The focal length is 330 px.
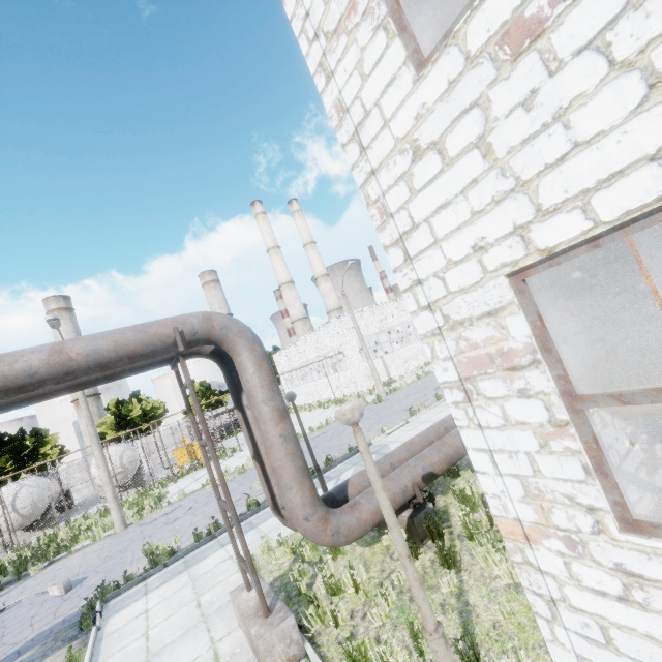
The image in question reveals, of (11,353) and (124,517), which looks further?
(124,517)

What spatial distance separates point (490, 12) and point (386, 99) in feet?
3.42

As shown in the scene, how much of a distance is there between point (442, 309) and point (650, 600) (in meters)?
2.65

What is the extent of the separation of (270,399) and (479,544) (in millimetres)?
4095

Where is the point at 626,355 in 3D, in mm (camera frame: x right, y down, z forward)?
(4684, 386, 5250)

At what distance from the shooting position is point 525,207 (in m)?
2.43

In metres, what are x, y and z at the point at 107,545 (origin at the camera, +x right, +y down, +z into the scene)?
(-9.57, 9.17, 14.15)

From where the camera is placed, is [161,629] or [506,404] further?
[161,629]

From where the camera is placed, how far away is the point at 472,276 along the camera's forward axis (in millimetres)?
2916

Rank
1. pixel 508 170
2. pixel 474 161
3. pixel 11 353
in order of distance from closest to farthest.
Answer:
pixel 508 170 < pixel 474 161 < pixel 11 353

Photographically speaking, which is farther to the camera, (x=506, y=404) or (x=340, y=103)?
(x=340, y=103)

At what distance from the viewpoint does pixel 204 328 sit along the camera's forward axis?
5.33 meters

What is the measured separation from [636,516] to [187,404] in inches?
239

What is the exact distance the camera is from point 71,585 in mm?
10727

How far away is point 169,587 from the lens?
8.36 meters

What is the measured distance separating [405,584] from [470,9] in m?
7.09

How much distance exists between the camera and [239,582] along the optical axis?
7.31 m

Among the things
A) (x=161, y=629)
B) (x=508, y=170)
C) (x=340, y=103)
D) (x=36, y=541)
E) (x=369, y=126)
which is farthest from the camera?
(x=36, y=541)

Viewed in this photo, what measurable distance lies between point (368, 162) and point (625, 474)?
5.04m

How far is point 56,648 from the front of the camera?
7531 mm

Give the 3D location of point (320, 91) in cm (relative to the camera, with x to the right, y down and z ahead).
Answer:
(-13, -279, 386)

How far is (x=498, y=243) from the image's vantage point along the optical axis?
2.66 metres

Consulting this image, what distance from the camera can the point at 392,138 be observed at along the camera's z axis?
322 centimetres
